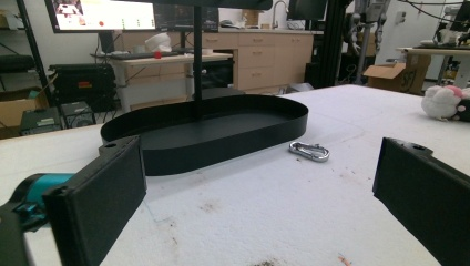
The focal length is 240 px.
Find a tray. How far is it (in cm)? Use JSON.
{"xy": [196, 134], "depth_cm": 34.6}
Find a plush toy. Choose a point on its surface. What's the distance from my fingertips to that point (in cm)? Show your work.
Where the fingertips would meet: at (255, 148), depth ≈ 11.4 cm
Plush toy: at (445, 102), depth ≈ 40.0 cm
Forward = object depth - fingertip depth = 40.0 - 11.4 = 28.6 cm
Right of the fingertips ≈ 34.2 cm
Down from the fingertips ≈ -5.8 cm
Straight-line distance = sqrt(forward^2 + right^2 + down^2) = sqrt(28.6^2 + 34.2^2 + (-5.8)^2) = 45.0 cm
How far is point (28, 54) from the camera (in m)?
2.31
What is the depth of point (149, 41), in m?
1.72
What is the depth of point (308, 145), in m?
0.30
